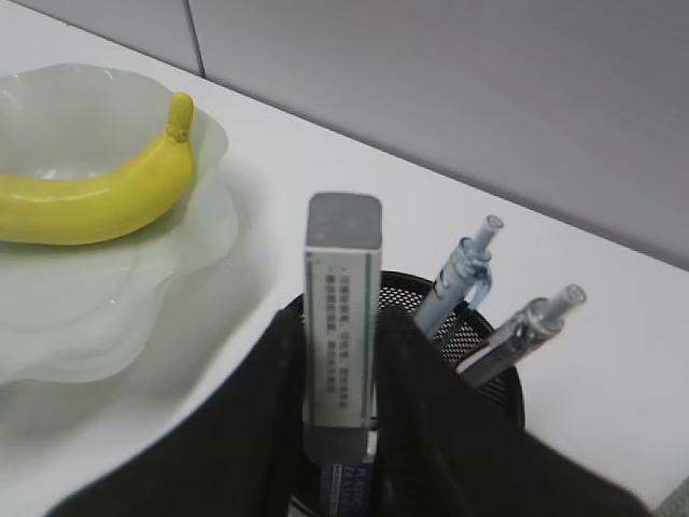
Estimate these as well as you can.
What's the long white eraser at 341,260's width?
That'd be about 15 mm.

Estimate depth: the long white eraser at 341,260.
Approximately 106 mm.

